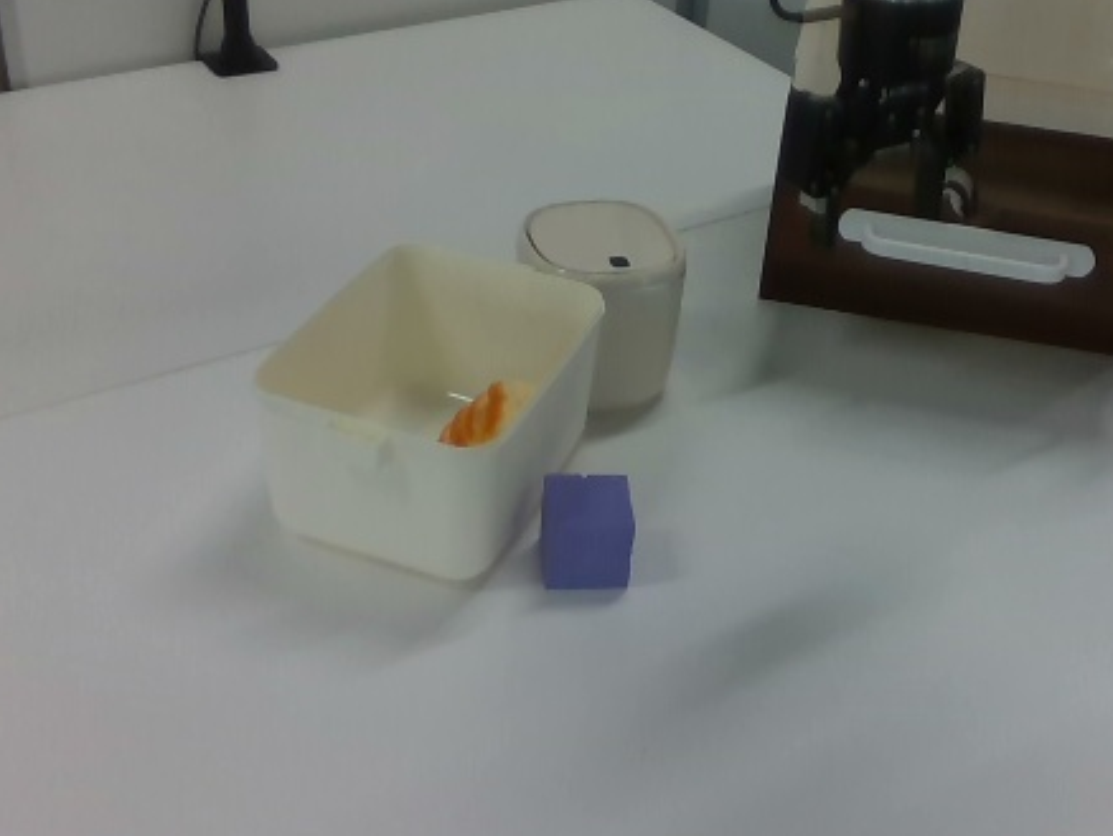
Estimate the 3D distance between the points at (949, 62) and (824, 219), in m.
0.125
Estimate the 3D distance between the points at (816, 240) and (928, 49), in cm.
14.1
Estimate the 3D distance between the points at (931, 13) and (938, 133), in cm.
9.9
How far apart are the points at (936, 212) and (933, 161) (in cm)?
3.5
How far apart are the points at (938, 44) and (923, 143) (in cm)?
9.1
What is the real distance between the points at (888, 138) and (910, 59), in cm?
6.5
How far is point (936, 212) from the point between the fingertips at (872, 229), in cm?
4.7
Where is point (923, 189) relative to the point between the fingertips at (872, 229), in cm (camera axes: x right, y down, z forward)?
3.6, -2.8, 1.1
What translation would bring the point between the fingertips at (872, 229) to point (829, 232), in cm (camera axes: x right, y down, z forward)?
-3.3, 0.5, -3.6
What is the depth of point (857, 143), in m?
0.973
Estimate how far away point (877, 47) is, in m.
0.936
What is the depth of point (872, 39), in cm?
93.6
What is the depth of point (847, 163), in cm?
97.3
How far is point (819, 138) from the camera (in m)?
0.954
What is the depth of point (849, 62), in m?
0.954
